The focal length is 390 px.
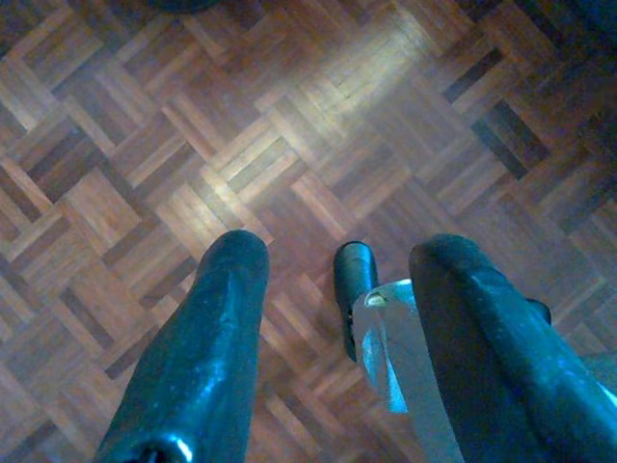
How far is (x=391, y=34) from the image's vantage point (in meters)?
0.66

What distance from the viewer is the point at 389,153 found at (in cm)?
66.0

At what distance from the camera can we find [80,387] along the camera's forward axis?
2.202 ft

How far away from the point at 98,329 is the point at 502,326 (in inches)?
29.25

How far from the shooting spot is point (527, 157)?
657mm

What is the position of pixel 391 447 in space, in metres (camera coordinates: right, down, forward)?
(0.140, 0.370, 0.664)

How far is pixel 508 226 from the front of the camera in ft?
2.15

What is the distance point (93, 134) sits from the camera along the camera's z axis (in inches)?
26.40

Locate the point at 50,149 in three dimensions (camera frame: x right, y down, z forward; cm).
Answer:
(-45.2, -14.3, 67.0)

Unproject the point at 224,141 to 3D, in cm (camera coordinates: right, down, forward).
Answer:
(-14.8, -15.6, 66.8)

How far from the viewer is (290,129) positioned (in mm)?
664

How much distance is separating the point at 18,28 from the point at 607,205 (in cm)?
106.2

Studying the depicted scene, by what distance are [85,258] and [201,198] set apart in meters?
0.23

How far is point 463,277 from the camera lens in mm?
76

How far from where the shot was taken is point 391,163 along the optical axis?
660 millimetres

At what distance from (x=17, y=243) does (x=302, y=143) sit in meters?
0.52

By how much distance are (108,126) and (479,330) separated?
0.74m

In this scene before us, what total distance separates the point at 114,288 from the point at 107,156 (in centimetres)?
23.0
